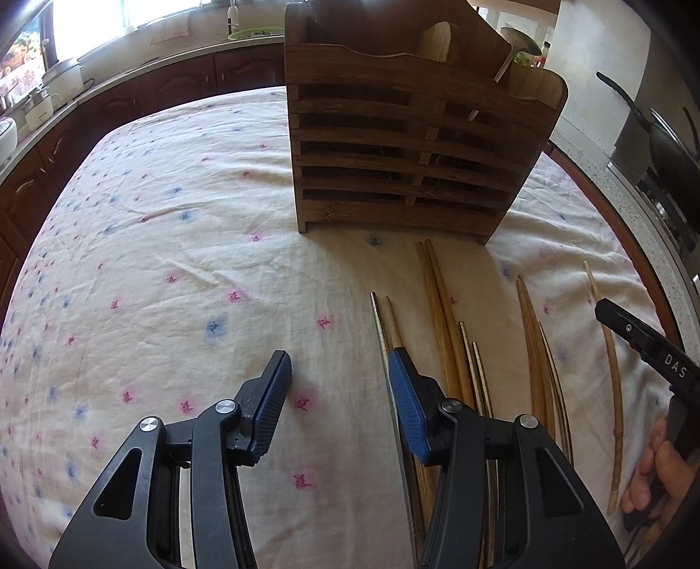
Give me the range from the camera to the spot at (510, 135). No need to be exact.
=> ~11 cm
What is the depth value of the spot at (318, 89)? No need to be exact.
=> ~10 cm
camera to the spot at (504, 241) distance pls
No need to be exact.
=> ~18 cm
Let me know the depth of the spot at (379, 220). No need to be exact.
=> ~17 cm
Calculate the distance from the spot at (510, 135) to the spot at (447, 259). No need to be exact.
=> ~9 cm
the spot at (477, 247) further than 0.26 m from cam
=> no
